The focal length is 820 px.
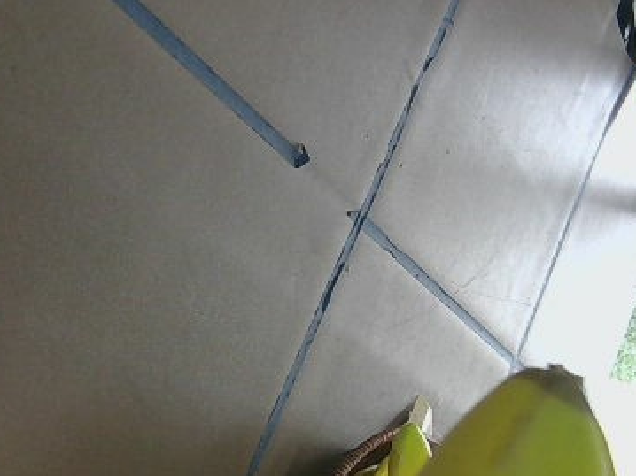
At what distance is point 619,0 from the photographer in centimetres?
106.2

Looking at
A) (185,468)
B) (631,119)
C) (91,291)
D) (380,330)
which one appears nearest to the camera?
(91,291)

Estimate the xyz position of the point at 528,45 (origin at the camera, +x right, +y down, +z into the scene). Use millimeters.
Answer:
(198, -181, 780)

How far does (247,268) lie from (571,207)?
0.563 metres

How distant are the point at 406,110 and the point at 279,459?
0.919 feet

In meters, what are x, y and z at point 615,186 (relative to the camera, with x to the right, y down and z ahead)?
(0.395, -0.068, 1.086)

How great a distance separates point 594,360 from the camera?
46.94 inches

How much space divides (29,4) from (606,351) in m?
1.067

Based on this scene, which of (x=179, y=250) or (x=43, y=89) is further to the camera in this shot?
(x=179, y=250)

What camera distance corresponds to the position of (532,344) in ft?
3.173

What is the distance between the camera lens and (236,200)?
50.5 centimetres

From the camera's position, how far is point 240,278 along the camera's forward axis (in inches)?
20.58

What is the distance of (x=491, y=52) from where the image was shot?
2.378 feet

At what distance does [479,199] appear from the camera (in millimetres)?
770

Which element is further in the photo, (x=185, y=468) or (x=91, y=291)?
(x=185, y=468)

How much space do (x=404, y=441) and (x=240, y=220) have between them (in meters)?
0.214

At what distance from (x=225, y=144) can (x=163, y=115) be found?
51mm

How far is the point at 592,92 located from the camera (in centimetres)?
94.3

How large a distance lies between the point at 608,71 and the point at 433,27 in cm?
41.2

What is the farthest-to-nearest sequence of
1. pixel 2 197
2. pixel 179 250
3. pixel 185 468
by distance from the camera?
1. pixel 185 468
2. pixel 179 250
3. pixel 2 197

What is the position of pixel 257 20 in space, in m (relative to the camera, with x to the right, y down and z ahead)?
(-0.035, -0.126, 0.488)

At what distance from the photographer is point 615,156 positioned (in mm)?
1057

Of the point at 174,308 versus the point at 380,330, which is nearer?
the point at 174,308
